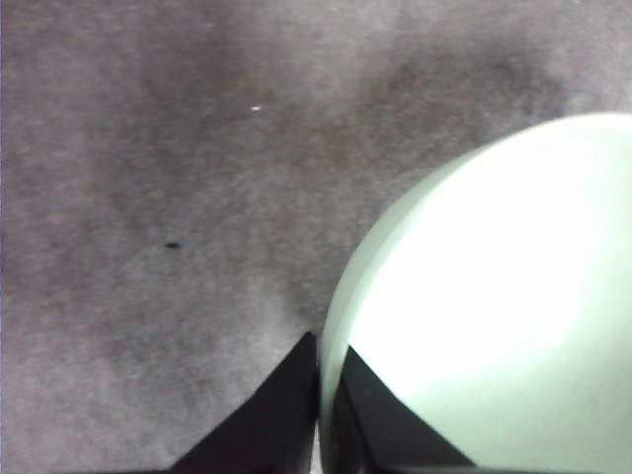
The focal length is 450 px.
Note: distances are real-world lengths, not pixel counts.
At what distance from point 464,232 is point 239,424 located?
107 millimetres

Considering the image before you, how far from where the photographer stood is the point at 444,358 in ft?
0.550

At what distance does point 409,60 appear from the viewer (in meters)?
0.147

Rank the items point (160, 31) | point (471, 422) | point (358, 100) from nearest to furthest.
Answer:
point (160, 31) → point (358, 100) → point (471, 422)

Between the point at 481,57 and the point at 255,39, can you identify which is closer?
the point at 255,39

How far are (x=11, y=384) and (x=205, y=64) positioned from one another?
10.7 cm

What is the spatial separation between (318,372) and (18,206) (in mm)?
92

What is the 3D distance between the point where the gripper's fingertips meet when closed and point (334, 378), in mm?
28

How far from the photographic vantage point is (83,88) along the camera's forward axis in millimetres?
121

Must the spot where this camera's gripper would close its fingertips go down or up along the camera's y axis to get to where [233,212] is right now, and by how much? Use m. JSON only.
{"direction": "up", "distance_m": 0.037}

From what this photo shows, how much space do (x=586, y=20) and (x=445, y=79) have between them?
0.063 meters

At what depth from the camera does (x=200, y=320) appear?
14.1 centimetres

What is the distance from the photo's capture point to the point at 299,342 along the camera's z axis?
11.5 cm

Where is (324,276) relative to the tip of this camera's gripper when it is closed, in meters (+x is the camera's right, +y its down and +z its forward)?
(-0.001, -0.017, 0.028)

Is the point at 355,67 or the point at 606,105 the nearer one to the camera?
the point at 355,67

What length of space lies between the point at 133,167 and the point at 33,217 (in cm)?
2.9

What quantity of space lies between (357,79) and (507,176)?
0.183 feet

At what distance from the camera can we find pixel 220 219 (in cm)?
13.8

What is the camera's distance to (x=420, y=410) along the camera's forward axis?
0.522 feet

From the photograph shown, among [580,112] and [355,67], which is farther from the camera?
[580,112]

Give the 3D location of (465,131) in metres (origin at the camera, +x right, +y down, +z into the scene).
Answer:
(0.050, -0.037, 0.158)

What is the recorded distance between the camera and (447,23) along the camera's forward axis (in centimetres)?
14.9

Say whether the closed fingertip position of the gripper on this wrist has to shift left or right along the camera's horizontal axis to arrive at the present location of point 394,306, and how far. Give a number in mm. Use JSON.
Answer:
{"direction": "right", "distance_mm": 23}

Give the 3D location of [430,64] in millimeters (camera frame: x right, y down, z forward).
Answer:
(35, -58, 150)

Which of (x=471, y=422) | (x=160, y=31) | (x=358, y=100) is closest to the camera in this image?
(x=160, y=31)

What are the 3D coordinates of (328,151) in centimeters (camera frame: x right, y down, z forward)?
(0.2, -2.8, 14.4)

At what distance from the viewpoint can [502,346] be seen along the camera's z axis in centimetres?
17.3
